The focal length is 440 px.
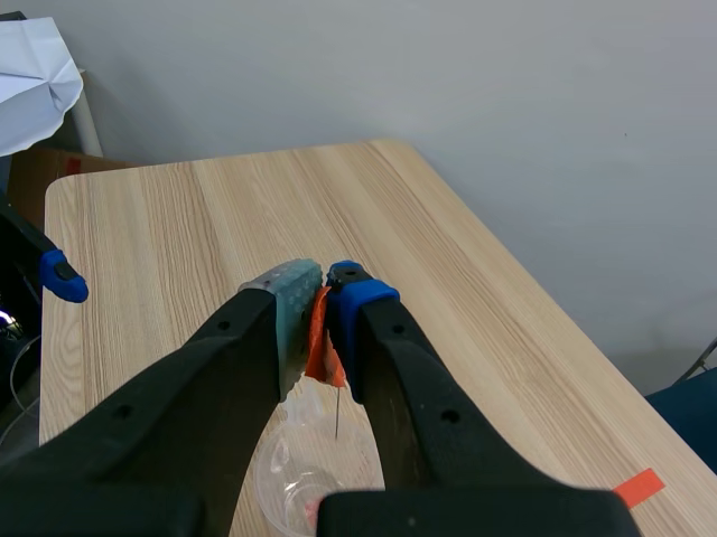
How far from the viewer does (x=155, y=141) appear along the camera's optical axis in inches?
37.13

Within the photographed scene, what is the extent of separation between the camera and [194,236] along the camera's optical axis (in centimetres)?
59.1

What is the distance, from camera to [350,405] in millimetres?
449

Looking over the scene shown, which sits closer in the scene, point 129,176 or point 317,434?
point 317,434

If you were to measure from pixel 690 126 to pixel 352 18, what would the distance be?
0.606 meters

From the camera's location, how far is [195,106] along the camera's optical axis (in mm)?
869

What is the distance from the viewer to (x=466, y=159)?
33.80 inches

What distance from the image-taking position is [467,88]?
0.767m

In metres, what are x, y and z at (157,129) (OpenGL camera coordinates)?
(-0.441, 0.290, -0.921)

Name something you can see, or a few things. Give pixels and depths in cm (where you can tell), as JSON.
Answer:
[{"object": "clear cup", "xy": [294, 492]}, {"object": "metal sheet", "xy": [337, 413], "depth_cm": 43.9}]

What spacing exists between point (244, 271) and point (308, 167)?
0.260m

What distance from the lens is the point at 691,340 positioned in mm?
1107

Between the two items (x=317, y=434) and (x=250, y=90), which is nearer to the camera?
(x=317, y=434)

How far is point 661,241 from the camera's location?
0.915 metres

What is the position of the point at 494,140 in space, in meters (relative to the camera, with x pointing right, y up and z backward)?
(0.242, 0.237, -0.822)

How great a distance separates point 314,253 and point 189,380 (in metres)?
0.532

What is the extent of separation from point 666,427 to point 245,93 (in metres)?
0.838
